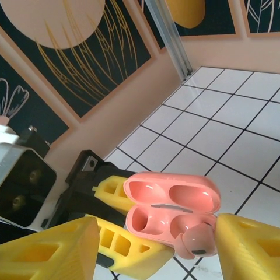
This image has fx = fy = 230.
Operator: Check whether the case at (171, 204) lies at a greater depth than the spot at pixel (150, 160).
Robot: No
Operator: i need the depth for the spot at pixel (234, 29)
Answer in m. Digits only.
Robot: 0.581
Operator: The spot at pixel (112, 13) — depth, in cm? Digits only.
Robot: 65.7
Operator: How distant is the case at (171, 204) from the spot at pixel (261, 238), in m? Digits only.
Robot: 0.069
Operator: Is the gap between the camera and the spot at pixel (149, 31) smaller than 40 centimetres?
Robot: No
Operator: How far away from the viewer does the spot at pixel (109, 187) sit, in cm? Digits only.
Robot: 17.4
